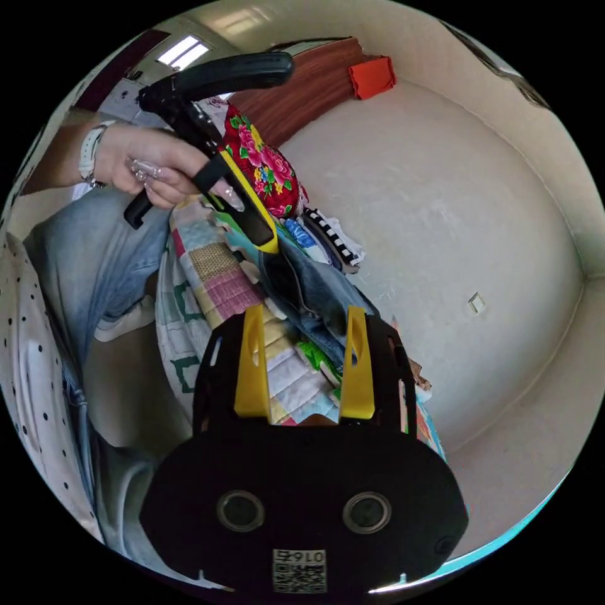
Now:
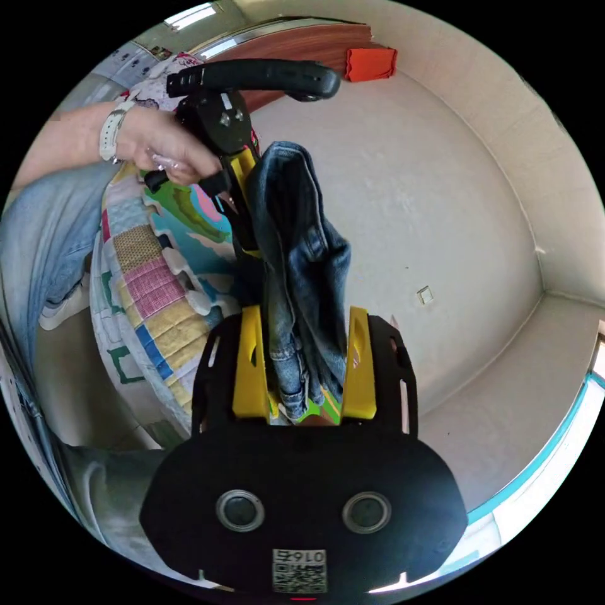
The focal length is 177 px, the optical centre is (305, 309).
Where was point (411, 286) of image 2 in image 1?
[461, 295]
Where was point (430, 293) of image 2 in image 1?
[481, 300]
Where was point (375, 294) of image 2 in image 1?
[427, 307]
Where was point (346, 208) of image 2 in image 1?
[388, 224]
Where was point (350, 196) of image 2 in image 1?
[389, 212]
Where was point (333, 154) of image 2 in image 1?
[365, 173]
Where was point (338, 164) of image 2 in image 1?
[372, 183]
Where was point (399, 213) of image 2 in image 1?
[438, 222]
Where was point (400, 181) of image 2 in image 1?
[433, 190]
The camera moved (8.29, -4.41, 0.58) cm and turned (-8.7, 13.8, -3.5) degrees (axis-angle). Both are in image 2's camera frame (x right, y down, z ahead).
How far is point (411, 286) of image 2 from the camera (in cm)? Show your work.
Same point in image 1: (461, 295)
Lens distortion: too large to triangulate
Estimated depth ≈ 131.3 cm
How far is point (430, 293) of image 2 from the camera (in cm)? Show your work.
Same point in image 1: (481, 300)
Lens distortion: too large to triangulate
Estimated depth ≈ 130.1 cm
